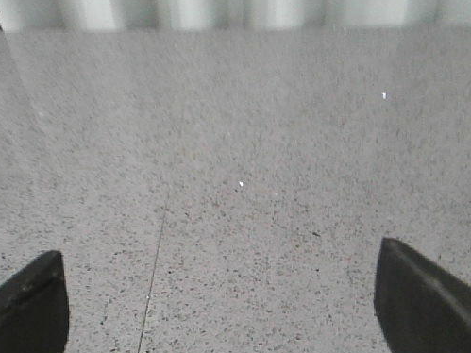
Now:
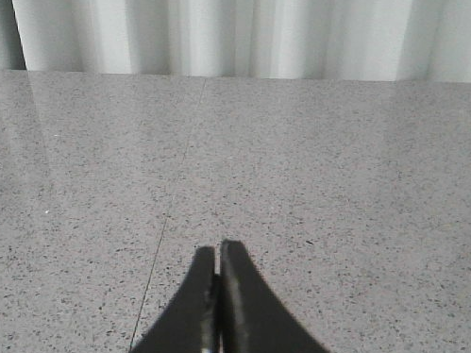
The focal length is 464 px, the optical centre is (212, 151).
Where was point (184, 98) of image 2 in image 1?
[176, 60]
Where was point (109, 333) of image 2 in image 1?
[112, 352]
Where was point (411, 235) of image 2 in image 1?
[422, 220]
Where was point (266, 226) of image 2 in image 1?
[270, 216]
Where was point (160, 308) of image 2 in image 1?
[164, 320]
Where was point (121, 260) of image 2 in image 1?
[120, 266]
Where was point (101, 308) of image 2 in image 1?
[103, 322]
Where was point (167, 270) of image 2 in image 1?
[169, 274]
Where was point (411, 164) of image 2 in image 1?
[421, 132]
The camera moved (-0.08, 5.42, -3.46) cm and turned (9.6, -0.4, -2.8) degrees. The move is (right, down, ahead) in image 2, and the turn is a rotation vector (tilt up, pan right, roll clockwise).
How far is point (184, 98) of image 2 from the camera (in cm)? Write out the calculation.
In image 1: (176, 60)
Lens distortion: small
Without the rotation = (176, 60) rotated by (-9.6, 0.4, 2.8) degrees = (182, 137)
Parallax in y = 137 - 98 = 39 px
Pixels from centre = 137 - 151 = -14 px
Depth = (focal length · move down - pixels from centre · move ahead) / parallax = (464 · 5.42 - (-14) · (-3.46)) / 39 = (2514.88 - 48.44) / 39 = 2466.44 / 39 = 63.2 cm
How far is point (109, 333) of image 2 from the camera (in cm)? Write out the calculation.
In image 1: (112, 352)
Lens distortion: small
Without the rotation = (112, 352) rotated by (-9.6, 0.4, 2.8) degrees = (94, 446)
Parallax in y = 446 - 333 = 113 px
Pixels from centre = 446 - 151 = 295 px
Depth = (focal length · move down - pixels from centre · move ahead) / parallax = (464 · 5.42 - 295 · (-3.46)) / 113 = (2514.88 - (-1020.7)) / 113 = 3535.58 / 113 = 31.3 cm
